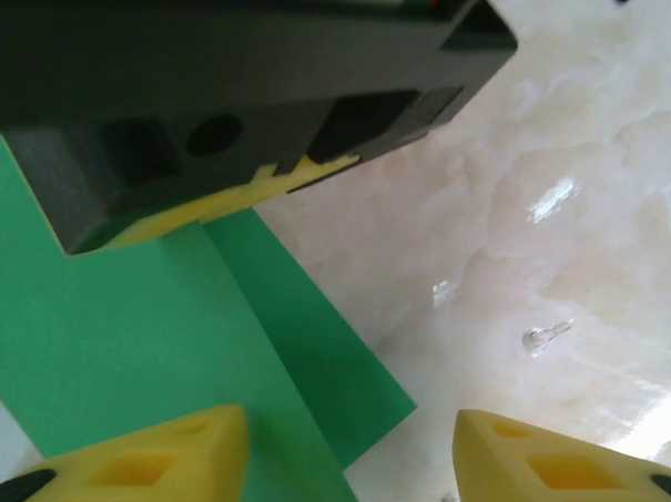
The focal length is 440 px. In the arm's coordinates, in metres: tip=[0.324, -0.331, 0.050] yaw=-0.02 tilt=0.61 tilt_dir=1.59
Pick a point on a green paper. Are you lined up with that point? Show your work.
Green paper: at (353, 398)
Spot straight below the gripper: (354, 404)
Offset right in the image ≈ -0.001 m
Offset up in the image ≈ 0.002 m
Image right, in the arm's axes = (cos(yaw), sin(yaw)) = (cos(-0.02), sin(-0.02)) = (1.000, -0.020)
Image up, in the arm's axes = (-sin(yaw), cos(yaw)) = (0.020, 1.000)
Move = offset right × image right + offset up × image up = -0.001 × (1.000, -0.020) + 0.002 × (0.020, 1.000) = (-0.001, 0.002) m
New position = tip + move = (0.324, -0.331) + (-0.001, 0.002) = (0.323, -0.329) m
Distance to move = √((-0.001)² + 0.002²) = 0.002 m
Lined up (within 0.02 m)? 0.002 < 0.02, so yes
